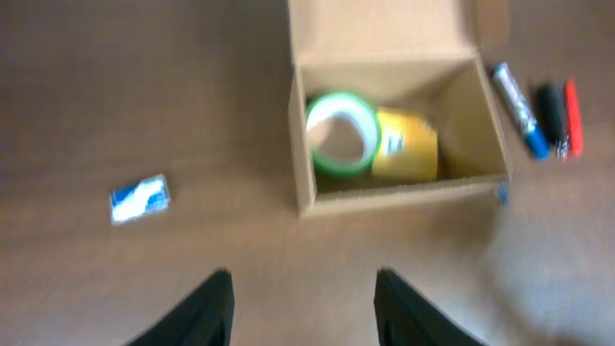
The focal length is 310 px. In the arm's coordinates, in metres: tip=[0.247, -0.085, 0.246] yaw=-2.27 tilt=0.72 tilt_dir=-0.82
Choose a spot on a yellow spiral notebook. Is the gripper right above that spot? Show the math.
Yellow spiral notebook: pixel (406, 158)
Going straight down, the gripper lands at: (283, 264)
Offset right in the picture ≈ 0.145 m
Offset up in the picture ≈ 0.123 m
Picture right, in the arm's axes = (cos(yaw), sin(yaw)) = (cos(-2.27), sin(-2.27)) = (-0.644, -0.765)
Picture up, in the arm's axes = (-sin(yaw), cos(yaw)) = (0.765, -0.644)
Move = offset right × picture right + offset up × picture up = 0.145 × (-0.644, -0.765) + 0.123 × (0.765, -0.644) = (0.001, -0.190) m
New position = tip + move = (0.247, -0.085) + (0.001, -0.190) = (0.248, -0.275) m
Length of the move = √(0.001² + (-0.190)²) = 0.190 m
Lined up (within 0.02 m)? 0.190 ≥ 0.02, so no
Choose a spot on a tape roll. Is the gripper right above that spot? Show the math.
Tape roll: pixel (340, 106)
Going straight down, the gripper lands at: (283, 264)
Offset right in the picture ≈ 0.060 m
Offset up in the picture ≈ 0.174 m
Picture right, in the arm's axes = (cos(yaw), sin(yaw)) = (cos(-2.27), sin(-2.27)) = (-0.644, -0.765)
Picture up, in the arm's axes = (-sin(yaw), cos(yaw)) = (0.765, -0.644)
Move = offset right × picture right + offset up × picture up = 0.060 × (-0.644, -0.765) + 0.174 × (0.765, -0.644) = (0.094, -0.158) m
New position = tip + move = (0.247, -0.085) + (0.094, -0.158) = (0.341, -0.243) m
Length of the move = √(0.094² + (-0.158)²) = 0.184 m
Lined up (within 0.02 m)? 0.184 ≥ 0.02, so no
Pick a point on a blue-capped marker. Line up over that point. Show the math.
Blue-capped marker: pixel (506, 86)
Going straight down, the gripper lands at: (283, 264)
Offset right in the picture ≈ 0.296 m
Offset up in the picture ≈ 0.233 m
Picture right, in the arm's axes = (cos(yaw), sin(yaw)) = (cos(-2.27), sin(-2.27)) = (-0.644, -0.765)
Picture up, in the arm's axes = (-sin(yaw), cos(yaw)) = (0.765, -0.644)
Move = offset right × picture right + offset up × picture up = 0.296 × (-0.644, -0.765) + 0.233 × (0.765, -0.644) = (-0.012, -0.376) m
New position = tip + move = (0.247, -0.085) + (-0.012, -0.376) = (0.235, -0.461) m
Length of the move = √((-0.012)² + (-0.376)²) = 0.376 m
Lined up before the move (within 0.02 m)? 0.376 ≥ 0.02, so no
